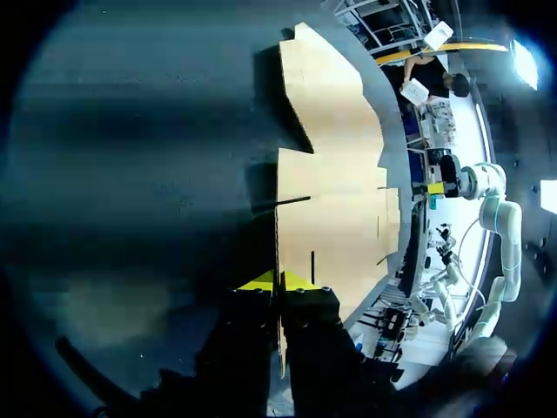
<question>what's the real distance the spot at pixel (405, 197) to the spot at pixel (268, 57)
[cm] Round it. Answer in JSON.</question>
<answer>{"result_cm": 56}</answer>
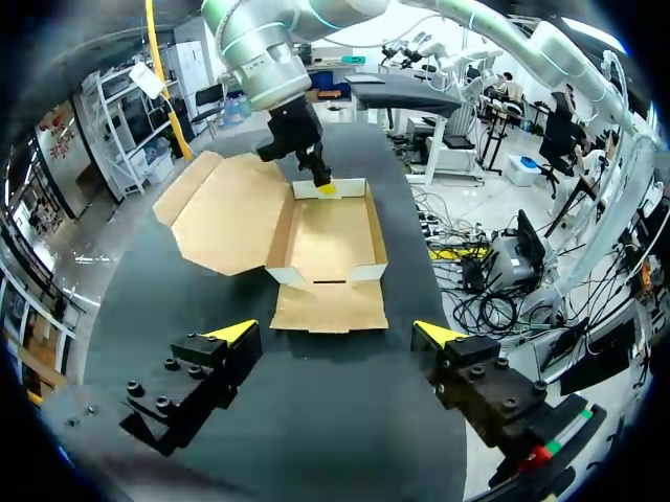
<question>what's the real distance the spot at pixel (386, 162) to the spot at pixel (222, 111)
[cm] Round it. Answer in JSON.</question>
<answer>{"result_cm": 191}</answer>
